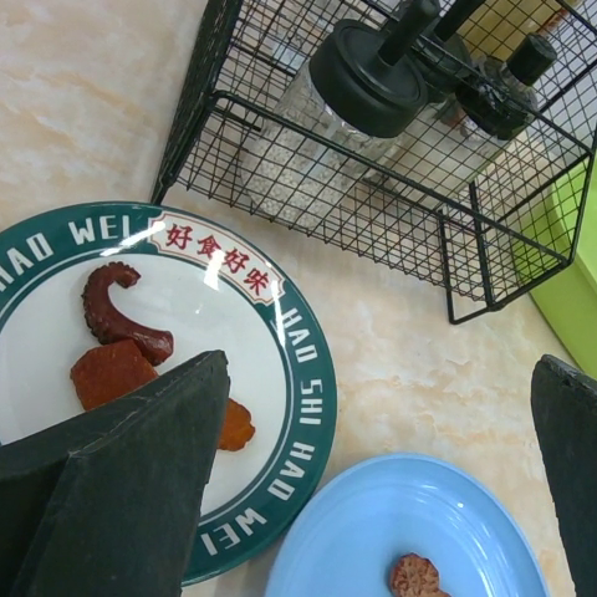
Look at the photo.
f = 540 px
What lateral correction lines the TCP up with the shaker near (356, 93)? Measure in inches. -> Left: 0.4 inches
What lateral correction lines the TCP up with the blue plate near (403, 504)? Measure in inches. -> Right: 0.7 inches
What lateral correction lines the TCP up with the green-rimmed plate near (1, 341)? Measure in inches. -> Left: 6.8 inches
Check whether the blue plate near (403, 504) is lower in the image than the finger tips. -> Yes
